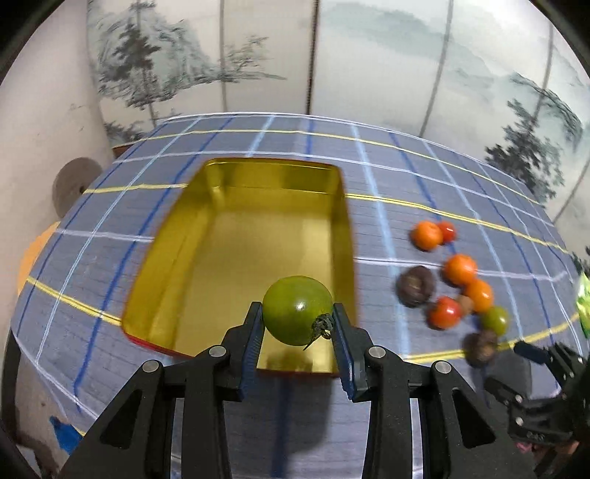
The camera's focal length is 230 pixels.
point 258,76-to-point 196,94 depth gap = 13.7cm.
closer: point 187,175 or point 316,432 = Point 316,432.
point 128,307 depth from viewpoint = 13.6cm.
point 128,307–point 187,175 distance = 26.0cm.
farther object (point 171,380 | point 293,202) = Point 293,202.
